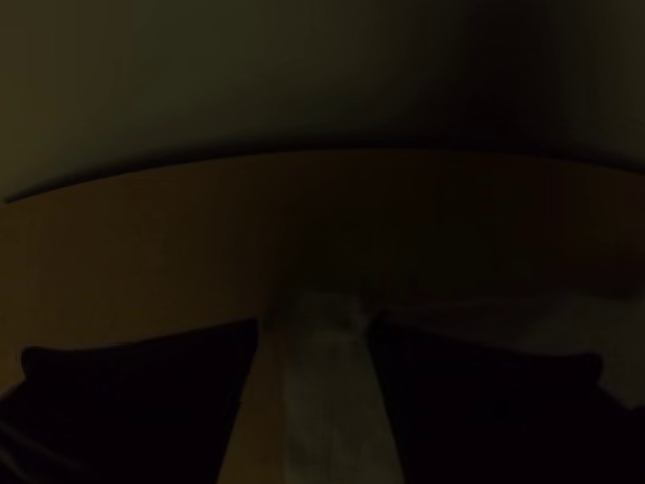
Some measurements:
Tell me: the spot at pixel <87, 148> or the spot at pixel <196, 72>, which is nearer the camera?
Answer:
The spot at pixel <196, 72>
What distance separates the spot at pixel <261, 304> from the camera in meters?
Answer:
Roughly 0.122 metres
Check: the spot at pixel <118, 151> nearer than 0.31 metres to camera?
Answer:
Yes
